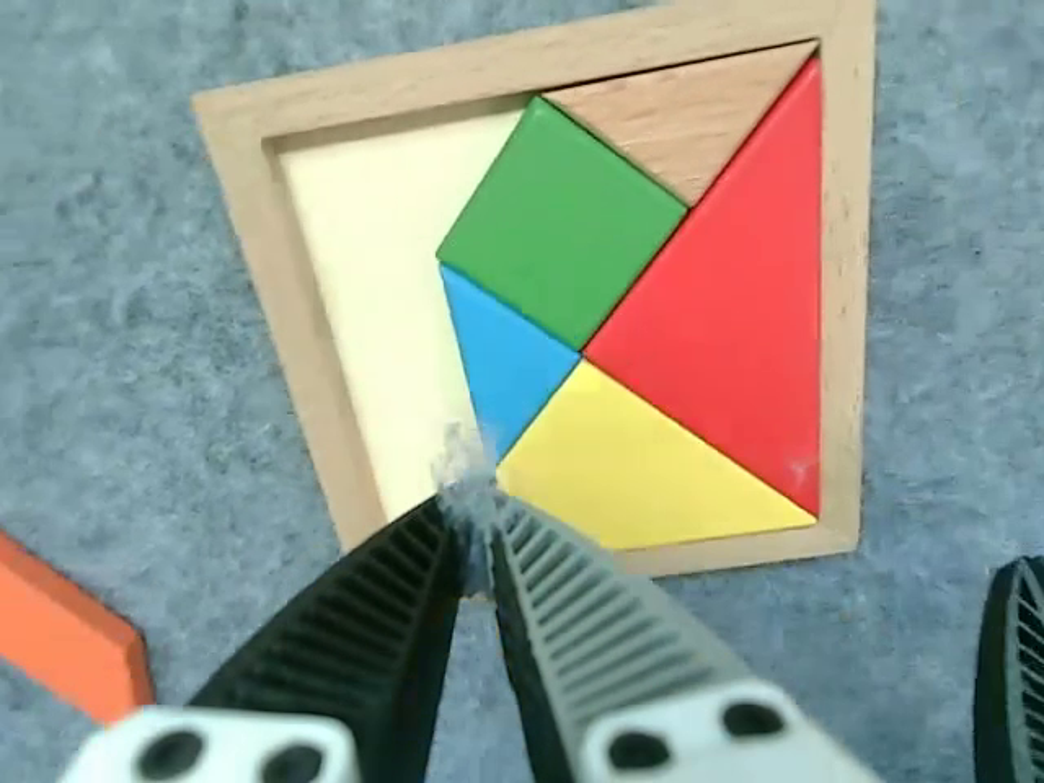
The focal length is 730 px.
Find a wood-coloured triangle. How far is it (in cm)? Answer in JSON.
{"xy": [694, 106], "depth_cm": 13.0}
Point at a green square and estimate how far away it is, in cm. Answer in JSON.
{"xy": [563, 229], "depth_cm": 13.9}
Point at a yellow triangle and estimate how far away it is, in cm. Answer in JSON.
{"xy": [645, 473], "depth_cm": 16.0}
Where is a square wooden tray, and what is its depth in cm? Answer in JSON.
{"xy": [539, 66], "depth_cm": 12.8}
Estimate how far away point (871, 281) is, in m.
0.151
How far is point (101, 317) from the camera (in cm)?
15.7
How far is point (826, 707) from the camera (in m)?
0.196
